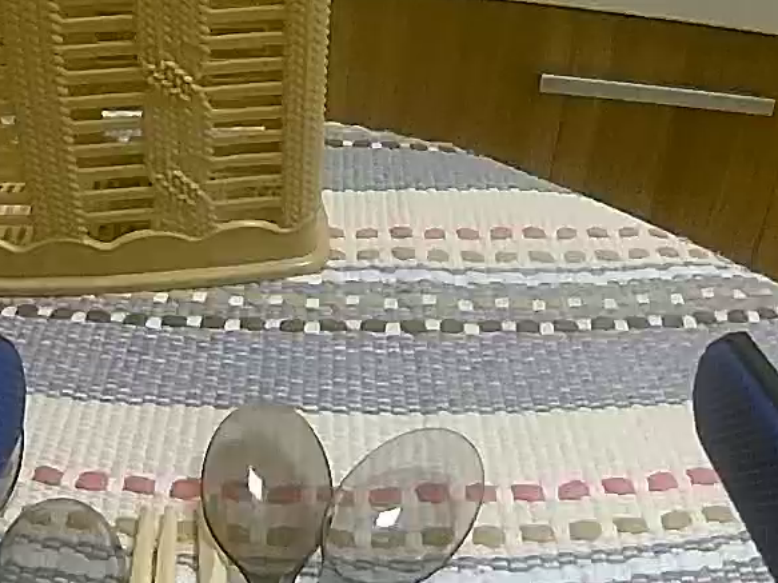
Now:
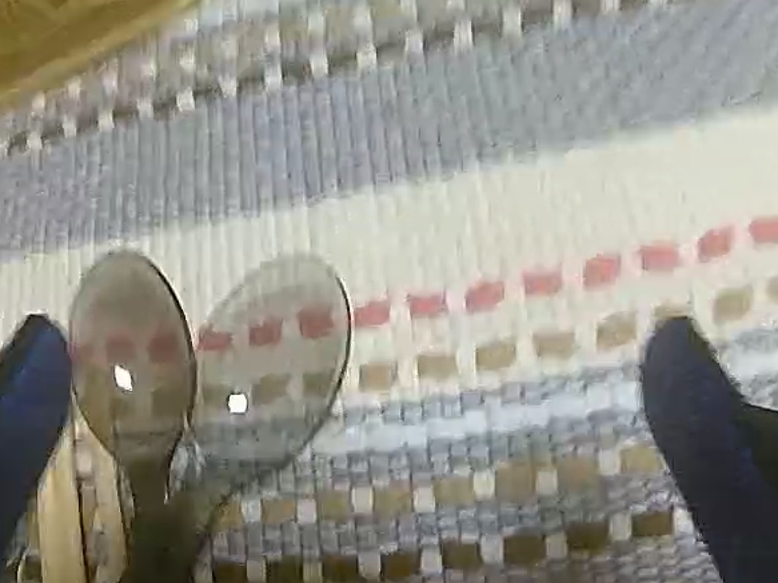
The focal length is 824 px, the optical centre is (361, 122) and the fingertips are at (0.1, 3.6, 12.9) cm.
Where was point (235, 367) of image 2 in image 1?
[355, 518]
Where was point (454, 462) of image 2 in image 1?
out of view
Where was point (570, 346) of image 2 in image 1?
[642, 527]
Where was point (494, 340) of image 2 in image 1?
[583, 520]
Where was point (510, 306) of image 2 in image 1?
[593, 499]
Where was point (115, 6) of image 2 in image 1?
[270, 238]
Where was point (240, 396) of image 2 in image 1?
[360, 540]
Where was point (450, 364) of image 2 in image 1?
[549, 534]
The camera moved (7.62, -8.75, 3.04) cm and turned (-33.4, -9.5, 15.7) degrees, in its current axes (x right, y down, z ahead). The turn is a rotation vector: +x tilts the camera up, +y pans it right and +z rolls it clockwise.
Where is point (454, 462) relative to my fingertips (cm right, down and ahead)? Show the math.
In image 1: out of view, so can't triangulate
Depth ≈ 16.7 cm
Right of the camera ≈ 2.0 cm
Down from the camera ≈ 7.4 cm
From the fingertips = (right, down, depth) - fingertips = (2.0, 7.4, 16.7) - (0.1, 3.6, 12.9) = (1.9, 3.8, 3.8) cm
If I closed now, would that point be between the fingertips? no
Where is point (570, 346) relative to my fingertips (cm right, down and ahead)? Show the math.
In image 1: (642, 527)
Lens distortion: too large to triangulate
Depth ≈ 17.2 cm
Right of the camera ≈ 4.6 cm
Down from the camera ≈ 4.9 cm
From the fingertips = (right, down, depth) - fingertips = (4.6, 4.9, 17.2) - (0.1, 3.6, 12.9) = (4.5, 1.3, 4.3) cm
If I closed now, would that point be between the fingertips? no
